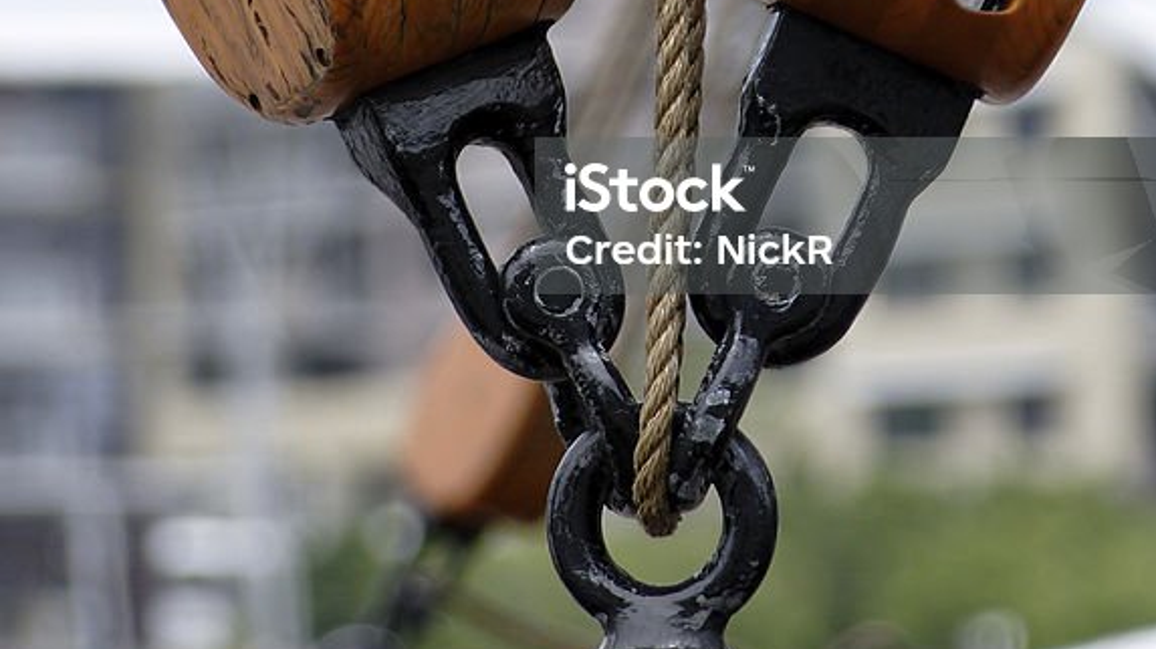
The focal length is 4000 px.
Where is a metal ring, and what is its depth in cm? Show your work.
Position in the image: (648, 605)
Edges: (549, 547), (763, 575)
Apparent size = sqrt((763 - 549)^2 + (575 - 547)^2) = 216 px
True size ≈ 8.0 cm
Distance from the camera = focal length * true size / apparent size = 4000 * 8.0 / 216 = 148.1 cm
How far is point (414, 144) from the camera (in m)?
1.529
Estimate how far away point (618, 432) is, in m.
1.499
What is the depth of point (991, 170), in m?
1.579
